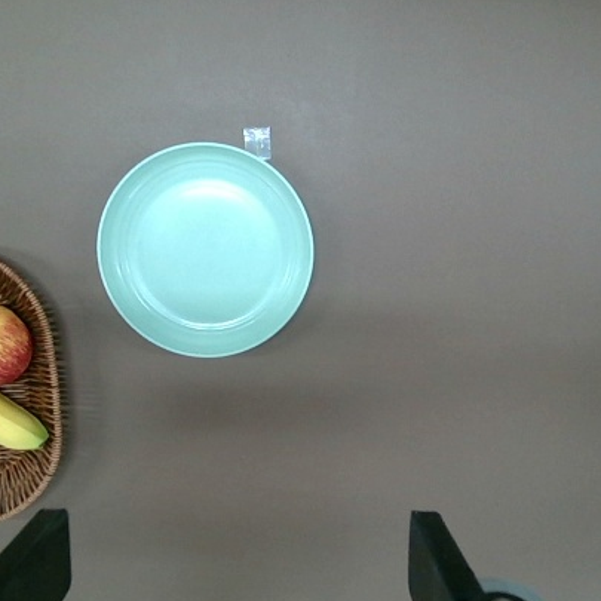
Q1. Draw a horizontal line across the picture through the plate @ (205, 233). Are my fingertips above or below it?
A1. Below.

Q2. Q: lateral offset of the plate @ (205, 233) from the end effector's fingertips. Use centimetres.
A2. 5.9 centimetres to the left.

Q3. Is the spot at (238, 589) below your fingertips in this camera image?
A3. Yes.

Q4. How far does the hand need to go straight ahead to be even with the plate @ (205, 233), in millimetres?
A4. 392 millimetres.

